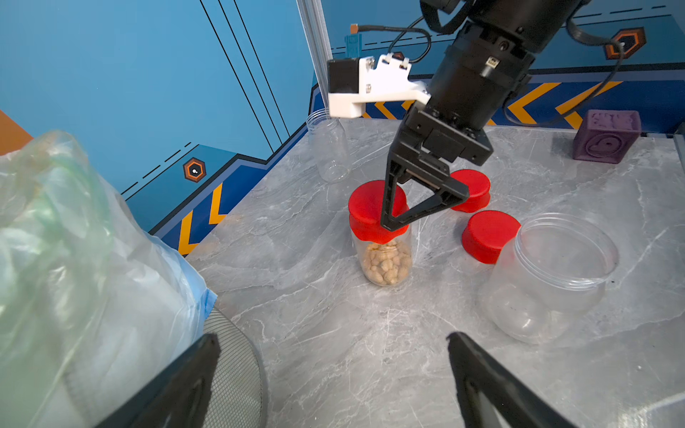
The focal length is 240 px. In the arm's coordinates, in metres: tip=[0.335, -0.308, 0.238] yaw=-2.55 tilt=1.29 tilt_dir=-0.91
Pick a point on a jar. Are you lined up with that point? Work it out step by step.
Jar: pixel (555, 266)
Going straight down, the gripper lands at: (389, 426)
Gap right in the picture ≈ 0.157 m
Gap up in the picture ≈ 0.075 m
Picture right, in the arm's axes = (cos(yaw), sin(yaw)) = (cos(-2.55), sin(-2.55)) = (-0.830, -0.558)
Picture up, in the arm's axes = (-sin(yaw), cos(yaw)) = (0.558, -0.830)
Move = gap right × picture right + gap up × picture up = 0.157 × (-0.830, -0.558) + 0.075 × (0.558, -0.830) = (-0.088, -0.150) m
New position = tip + move = (0.335, -0.308) + (-0.088, -0.150) = (0.247, -0.458) m
Length of the move = √((-0.088)² + (-0.150)²) = 0.174 m
Lined up (within 0.02 m)? 0.174 ≥ 0.02, so no
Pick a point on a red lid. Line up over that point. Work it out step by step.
Red lid: pixel (493, 228)
Going straight down, the gripper lands at: (389, 426)
Gap right in the picture ≈ 0.176 m
Gap up in the picture ≈ 0.185 m
Picture right, in the arm's axes = (cos(yaw), sin(yaw)) = (cos(-2.55), sin(-2.55)) = (-0.830, -0.558)
Picture up, in the arm's axes = (-sin(yaw), cos(yaw)) = (0.558, -0.830)
Move = gap right × picture right + gap up × picture up = 0.176 × (-0.830, -0.558) + 0.185 × (0.558, -0.830) = (-0.043, -0.252) m
New position = tip + move = (0.335, -0.308) + (-0.043, -0.252) = (0.292, -0.560) m
Length of the move = √((-0.043)² + (-0.252)²) = 0.256 m
Already lined up (within 0.02 m)? 0.256 ≥ 0.02, so no
